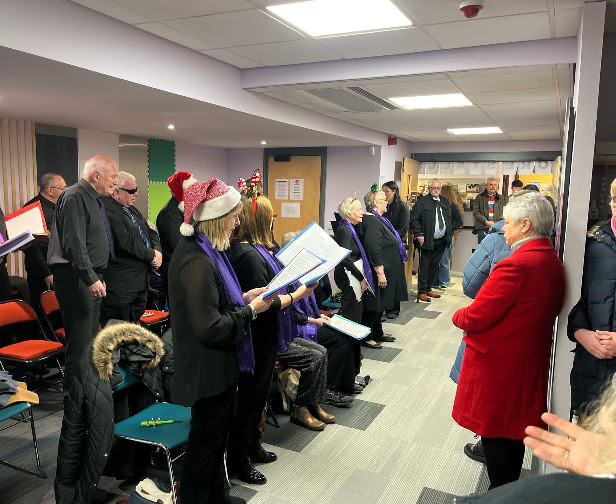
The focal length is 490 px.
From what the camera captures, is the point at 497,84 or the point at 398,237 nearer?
the point at 497,84

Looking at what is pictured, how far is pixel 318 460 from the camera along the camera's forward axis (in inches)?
111

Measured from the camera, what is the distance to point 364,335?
3436 mm

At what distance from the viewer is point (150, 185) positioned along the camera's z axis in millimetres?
7273

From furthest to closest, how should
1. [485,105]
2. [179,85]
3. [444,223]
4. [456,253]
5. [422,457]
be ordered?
1. [456,253]
2. [444,223]
3. [485,105]
4. [179,85]
5. [422,457]

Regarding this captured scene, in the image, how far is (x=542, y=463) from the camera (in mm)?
2647

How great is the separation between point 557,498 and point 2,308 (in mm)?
3641

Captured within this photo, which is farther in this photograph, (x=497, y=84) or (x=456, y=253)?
(x=456, y=253)

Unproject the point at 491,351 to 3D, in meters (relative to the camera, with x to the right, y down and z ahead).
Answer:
(0.73, 0.40, 1.94)

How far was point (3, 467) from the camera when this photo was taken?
2648 mm

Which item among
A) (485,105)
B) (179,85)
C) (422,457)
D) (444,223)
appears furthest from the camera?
(444,223)

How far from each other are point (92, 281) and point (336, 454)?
188cm

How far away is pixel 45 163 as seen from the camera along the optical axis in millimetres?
5607

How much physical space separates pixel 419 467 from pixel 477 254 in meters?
1.26

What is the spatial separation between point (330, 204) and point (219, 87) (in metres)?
4.38

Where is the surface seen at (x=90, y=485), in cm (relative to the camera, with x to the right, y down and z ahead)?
(-96, 104, 213)

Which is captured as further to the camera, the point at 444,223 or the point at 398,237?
the point at 444,223

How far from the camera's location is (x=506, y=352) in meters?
1.92

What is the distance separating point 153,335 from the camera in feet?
7.66

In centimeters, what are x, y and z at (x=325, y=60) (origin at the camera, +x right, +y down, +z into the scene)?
(14, -149, 379)

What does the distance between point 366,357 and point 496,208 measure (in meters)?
4.69

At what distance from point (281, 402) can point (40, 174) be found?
161 inches

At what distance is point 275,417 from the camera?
3.27 metres
